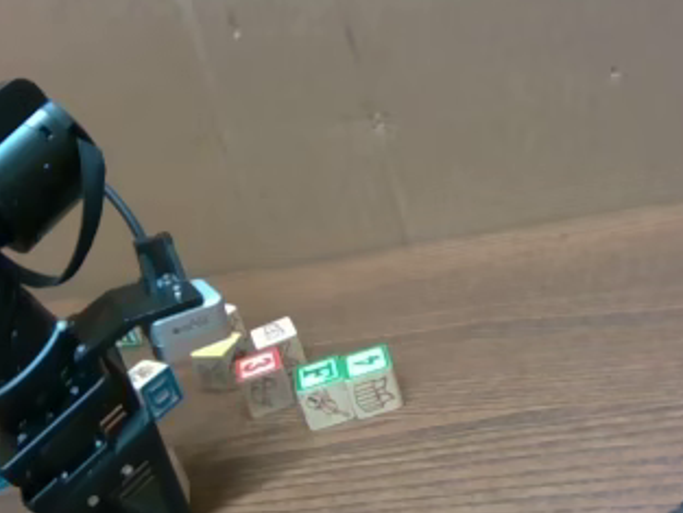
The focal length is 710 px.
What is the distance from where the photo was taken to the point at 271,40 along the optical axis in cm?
60.8

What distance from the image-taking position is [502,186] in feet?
1.999

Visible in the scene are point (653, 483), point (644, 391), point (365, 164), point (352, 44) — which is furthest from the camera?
point (365, 164)

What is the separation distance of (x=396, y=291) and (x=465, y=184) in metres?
0.117

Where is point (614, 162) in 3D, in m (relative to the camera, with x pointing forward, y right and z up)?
(0.575, 0.219, 0.075)

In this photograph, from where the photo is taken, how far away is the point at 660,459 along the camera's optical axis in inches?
13.30

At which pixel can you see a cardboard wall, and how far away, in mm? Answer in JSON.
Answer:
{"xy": [550, 60], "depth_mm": 555}

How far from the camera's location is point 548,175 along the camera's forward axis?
0.595 m

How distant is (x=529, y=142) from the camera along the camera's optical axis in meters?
0.588

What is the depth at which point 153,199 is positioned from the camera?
0.715 meters

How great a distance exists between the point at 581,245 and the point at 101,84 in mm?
460

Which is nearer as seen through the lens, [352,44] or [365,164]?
[352,44]

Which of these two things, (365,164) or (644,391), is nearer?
(644,391)

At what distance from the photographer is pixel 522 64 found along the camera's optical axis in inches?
22.12

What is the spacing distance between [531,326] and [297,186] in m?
0.276

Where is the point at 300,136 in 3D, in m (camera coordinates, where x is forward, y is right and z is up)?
(0.640, -0.038, 0.108)

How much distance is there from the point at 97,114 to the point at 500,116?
385mm

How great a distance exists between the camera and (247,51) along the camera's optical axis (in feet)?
2.030
